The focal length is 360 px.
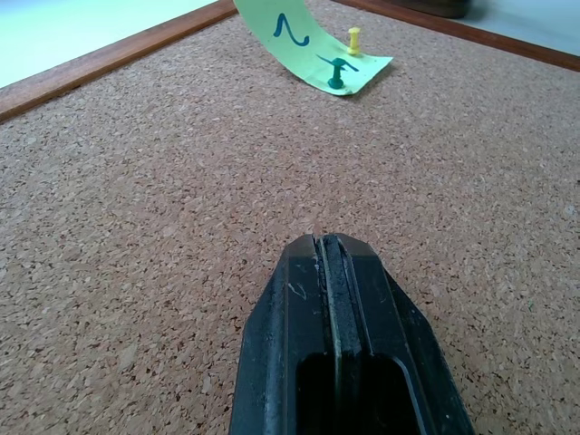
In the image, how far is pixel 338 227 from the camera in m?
0.121

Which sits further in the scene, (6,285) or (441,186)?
(441,186)

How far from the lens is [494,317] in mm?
103

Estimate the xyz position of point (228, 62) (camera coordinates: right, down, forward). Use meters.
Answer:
(-0.033, -0.085, 0.189)

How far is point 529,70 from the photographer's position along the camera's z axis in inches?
8.32

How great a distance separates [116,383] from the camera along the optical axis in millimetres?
84

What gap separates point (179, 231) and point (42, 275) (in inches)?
1.58

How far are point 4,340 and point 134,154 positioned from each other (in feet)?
0.244

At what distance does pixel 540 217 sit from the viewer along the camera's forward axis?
131 mm

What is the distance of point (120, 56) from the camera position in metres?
0.181

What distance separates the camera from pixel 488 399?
0.291ft

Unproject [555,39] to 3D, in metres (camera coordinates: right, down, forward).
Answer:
(0.181, -0.125, 0.239)

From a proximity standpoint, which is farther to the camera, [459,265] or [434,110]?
[434,110]

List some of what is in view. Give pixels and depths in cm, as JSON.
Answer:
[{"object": "yellow pushpin", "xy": [353, 39], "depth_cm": 20.1}]

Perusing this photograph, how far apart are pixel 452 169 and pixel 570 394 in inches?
3.39

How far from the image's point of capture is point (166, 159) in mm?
136

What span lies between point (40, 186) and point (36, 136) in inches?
1.20

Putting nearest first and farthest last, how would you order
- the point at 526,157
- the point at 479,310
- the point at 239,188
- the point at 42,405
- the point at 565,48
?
the point at 42,405
the point at 479,310
the point at 239,188
the point at 526,157
the point at 565,48
